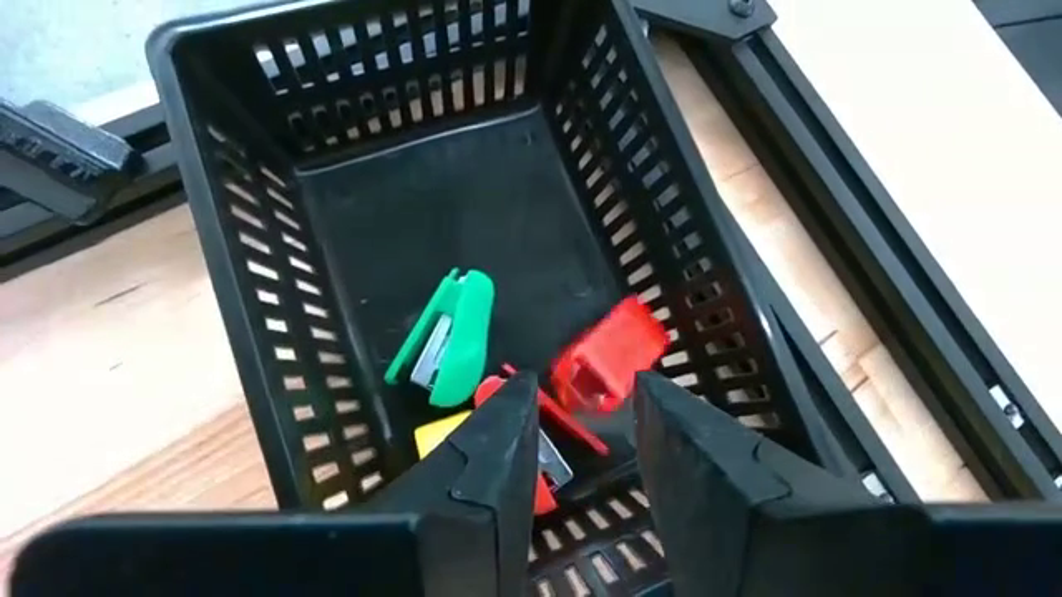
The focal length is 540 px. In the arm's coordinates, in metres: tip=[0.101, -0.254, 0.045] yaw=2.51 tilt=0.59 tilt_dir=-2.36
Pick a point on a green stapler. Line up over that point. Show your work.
Green stapler: pixel (450, 334)
Going straight down, the gripper lands at: (557, 400)
Offset right in the image ~ -0.030 m
Offset up in the image ~ 0.018 m
Image right, in the arm's axes = (cos(yaw), sin(yaw)) = (cos(2.51), sin(2.51)) = (-0.807, 0.590)
Image up, in the arm's axes = (-sin(yaw), cos(yaw)) = (-0.590, -0.807)
Move = offset right * image right + offset up * image up = -0.030 * (-0.807, 0.590) + 0.018 * (-0.590, -0.807) = (0.014, -0.032) m
Goal = tip + move = (0.101, -0.254) + (0.014, -0.032) = (0.115, -0.286) m
Distance to move = sqrt(0.014**2 + (-0.032)**2) = 0.035 m
Lined up already (within 0.02 m)? 0.035 >= 0.02, so no
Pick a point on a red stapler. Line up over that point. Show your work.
Red stapler: pixel (609, 352)
Going straight down, the gripper lands at: (557, 400)
Offset right in the image ~ 0.013 m
Offset up in the image ~ 0.012 m
Image right, in the arm's axes = (cos(yaw), sin(yaw)) = (cos(2.51), sin(2.51)) = (-0.807, 0.590)
Image up, in the arm's axes = (-sin(yaw), cos(yaw)) = (-0.590, -0.807)
Move = offset right * image right + offset up * image up = 0.013 * (-0.807, 0.590) + 0.012 * (-0.590, -0.807) = (-0.018, -0.002) m
Goal = tip + move = (0.101, -0.254) + (-0.018, -0.002) = (0.083, -0.256) m
Distance to move = sqrt((-0.018)**2 + (-0.002)**2) = 0.018 m
Lined up already (within 0.02 m)? 0.018 < 0.02, so yes
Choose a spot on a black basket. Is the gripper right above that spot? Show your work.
Black basket: pixel (301, 282)
Going straight down, the gripper lands at: (557, 400)
Offset right in the image ~ -0.070 m
Offset up in the image ~ 0.029 m
Image right, in the arm's axes = (cos(yaw), sin(yaw)) = (cos(2.51), sin(2.51)) = (-0.807, 0.590)
Image up, in the arm's axes = (-sin(yaw), cos(yaw)) = (-0.590, -0.807)
Move = offset right * image right + offset up * image up = -0.070 * (-0.807, 0.590) + 0.029 * (-0.590, -0.807) = (0.039, -0.065) m
Goal = tip + move = (0.101, -0.254) + (0.039, -0.065) = (0.140, -0.319) m
Distance to move = sqrt(0.039**2 + (-0.065)**2) = 0.076 m
Lined up (within 0.02 m)? 0.076 >= 0.02, so no
